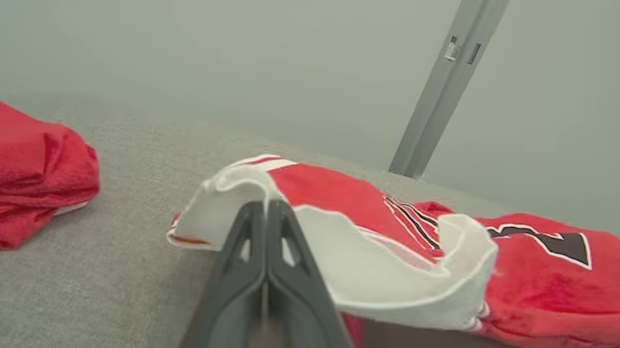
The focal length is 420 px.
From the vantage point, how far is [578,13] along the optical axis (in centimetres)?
70.8

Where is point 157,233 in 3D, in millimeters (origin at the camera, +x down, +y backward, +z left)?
(41, -273, 105)

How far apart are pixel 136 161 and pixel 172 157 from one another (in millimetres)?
35

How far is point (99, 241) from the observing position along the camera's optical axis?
252 millimetres

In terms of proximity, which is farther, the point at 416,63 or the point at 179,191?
the point at 416,63

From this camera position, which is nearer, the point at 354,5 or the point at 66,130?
the point at 66,130

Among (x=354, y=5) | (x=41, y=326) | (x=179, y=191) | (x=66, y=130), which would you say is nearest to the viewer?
(x=41, y=326)

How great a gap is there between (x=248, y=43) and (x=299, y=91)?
0.406 ft

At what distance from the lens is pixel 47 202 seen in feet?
0.77

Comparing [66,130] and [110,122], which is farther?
[110,122]

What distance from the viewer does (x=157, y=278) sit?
24.1 centimetres

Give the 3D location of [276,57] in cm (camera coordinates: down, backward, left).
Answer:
(-20.7, -73.9, 5.9)

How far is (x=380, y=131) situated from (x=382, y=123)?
0.055 feet

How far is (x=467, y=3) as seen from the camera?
2.311 ft

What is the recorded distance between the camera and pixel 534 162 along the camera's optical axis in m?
0.83

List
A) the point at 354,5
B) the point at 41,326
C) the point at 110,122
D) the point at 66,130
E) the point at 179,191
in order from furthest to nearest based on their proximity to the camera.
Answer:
the point at 354,5 > the point at 110,122 > the point at 179,191 > the point at 66,130 > the point at 41,326

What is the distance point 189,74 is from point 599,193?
0.81 meters

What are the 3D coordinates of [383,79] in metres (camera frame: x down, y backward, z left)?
(-0.166, -0.756, -0.127)

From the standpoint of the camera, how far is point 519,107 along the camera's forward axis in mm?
782

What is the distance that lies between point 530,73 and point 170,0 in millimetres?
626

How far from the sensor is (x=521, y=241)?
29.1 cm

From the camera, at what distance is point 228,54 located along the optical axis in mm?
739

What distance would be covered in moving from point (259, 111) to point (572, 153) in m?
0.58
